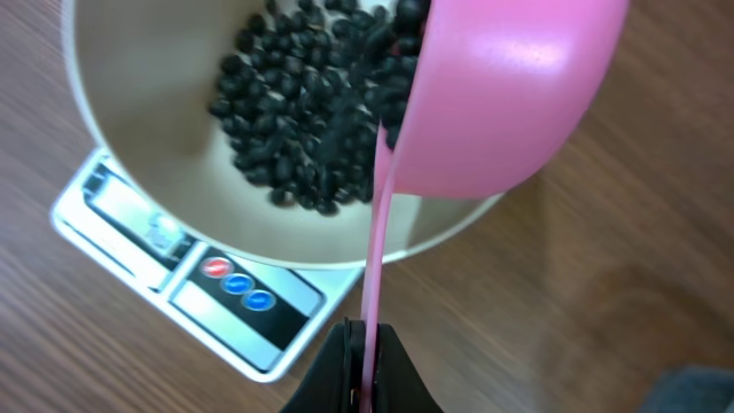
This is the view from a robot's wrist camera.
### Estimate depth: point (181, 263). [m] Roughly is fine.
0.20 m

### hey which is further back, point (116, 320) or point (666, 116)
point (666, 116)

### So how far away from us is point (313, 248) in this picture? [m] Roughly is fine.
0.14 m

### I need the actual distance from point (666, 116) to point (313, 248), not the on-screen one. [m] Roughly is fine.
0.26 m

